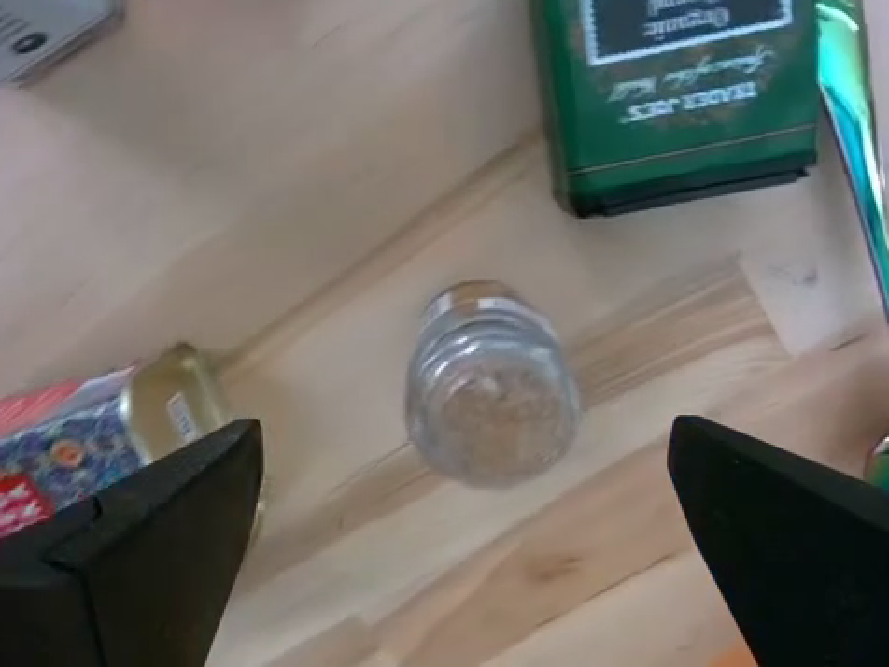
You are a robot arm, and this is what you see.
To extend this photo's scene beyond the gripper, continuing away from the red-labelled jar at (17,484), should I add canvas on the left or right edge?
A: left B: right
B: right
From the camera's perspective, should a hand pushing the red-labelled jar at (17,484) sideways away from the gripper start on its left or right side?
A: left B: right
B: right
